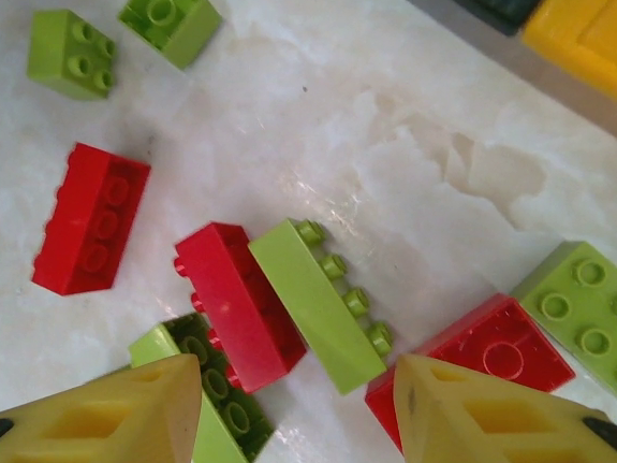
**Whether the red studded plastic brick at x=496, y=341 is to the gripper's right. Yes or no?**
yes

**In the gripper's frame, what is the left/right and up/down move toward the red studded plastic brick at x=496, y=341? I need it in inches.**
2.7 inches to the right and 1.2 inches down

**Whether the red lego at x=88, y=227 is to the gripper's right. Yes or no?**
no

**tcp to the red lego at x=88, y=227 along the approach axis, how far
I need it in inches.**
3.5 inches

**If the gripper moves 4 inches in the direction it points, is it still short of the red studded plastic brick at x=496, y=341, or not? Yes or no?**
no

